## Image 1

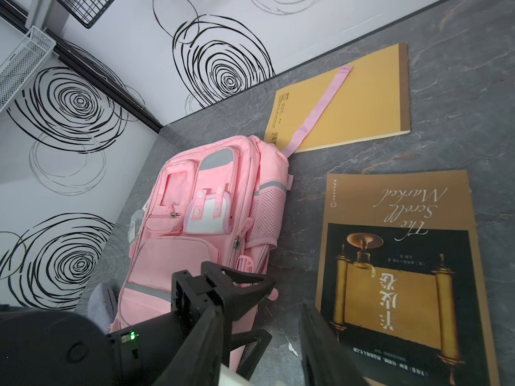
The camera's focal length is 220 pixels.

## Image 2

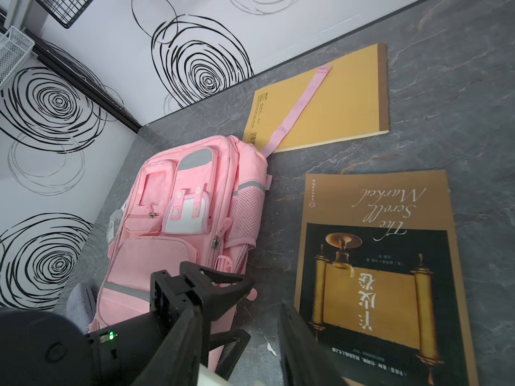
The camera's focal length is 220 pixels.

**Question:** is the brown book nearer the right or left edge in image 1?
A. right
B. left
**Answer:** A

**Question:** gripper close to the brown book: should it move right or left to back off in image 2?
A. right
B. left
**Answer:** B

